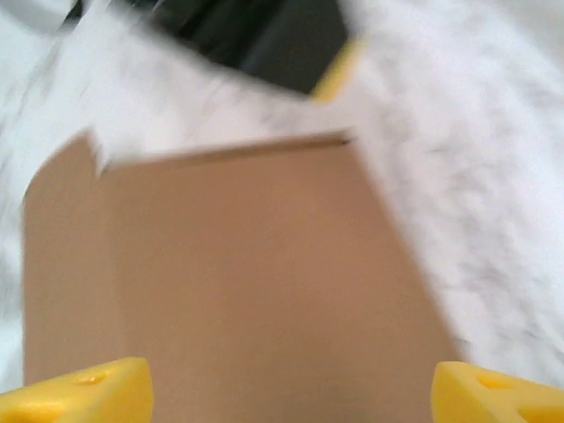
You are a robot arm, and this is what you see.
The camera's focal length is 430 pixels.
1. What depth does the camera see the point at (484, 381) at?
In this image, the depth of the point at (484, 381) is roughly 7.8 centimetres.
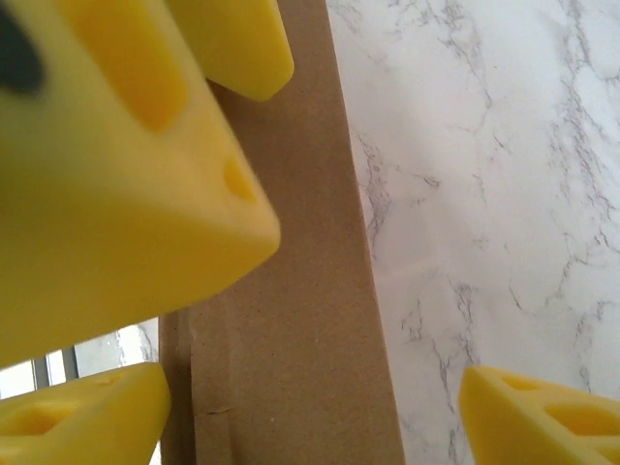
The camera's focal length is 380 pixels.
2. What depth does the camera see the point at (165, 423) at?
In this image, the depth of the point at (165, 423) is roughly 9.6 centimetres.
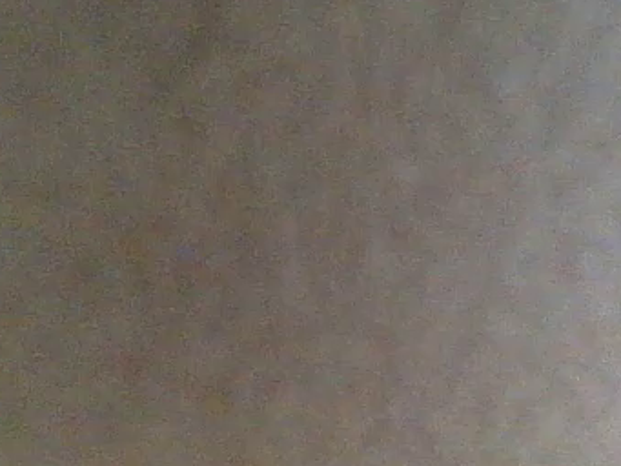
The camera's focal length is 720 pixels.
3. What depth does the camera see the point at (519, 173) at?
In this image, the depth of the point at (519, 173) is roughly 2.6 centimetres.
